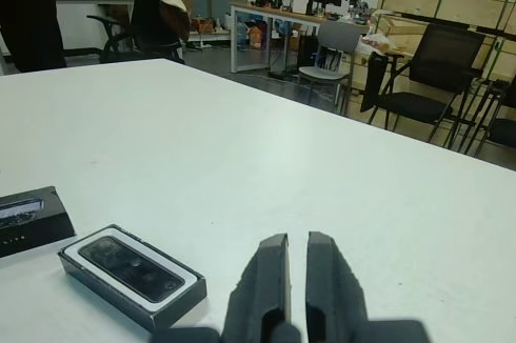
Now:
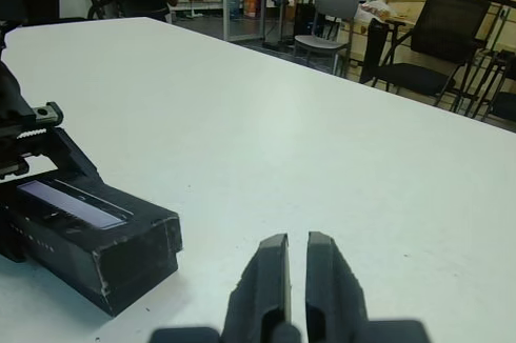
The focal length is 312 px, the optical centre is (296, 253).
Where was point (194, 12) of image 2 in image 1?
[203, 43]
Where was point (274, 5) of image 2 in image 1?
[279, 36]
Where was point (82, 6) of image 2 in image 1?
[97, 39]
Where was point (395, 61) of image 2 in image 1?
[394, 90]
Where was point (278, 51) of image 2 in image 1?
[283, 80]
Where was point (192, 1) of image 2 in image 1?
[201, 33]
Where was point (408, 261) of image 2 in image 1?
[402, 288]
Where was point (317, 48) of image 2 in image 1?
[320, 79]
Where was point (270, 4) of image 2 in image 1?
[275, 35]
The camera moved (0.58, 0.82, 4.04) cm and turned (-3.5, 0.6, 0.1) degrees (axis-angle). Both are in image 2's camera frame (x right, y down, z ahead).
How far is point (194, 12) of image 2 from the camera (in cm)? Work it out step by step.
Same point in image 1: (203, 43)
Lens distortion: small
Without the rotation = (203, 43) rotated by (3.5, -0.6, -0.1) degrees = (195, 13)
Shift in x = 195 − 194 = 1 px, too small to triangulate
Depth by eye ≈ 397.0 cm
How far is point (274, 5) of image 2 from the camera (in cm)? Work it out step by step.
Same point in image 1: (279, 36)
Lens distortion: small
Without the rotation = (279, 36) rotated by (3.5, -0.6, -0.1) degrees = (274, 6)
Shift in y = 6 − 5 = 1 px, too small to triangulate
Depth by eye ≈ 390.2 cm
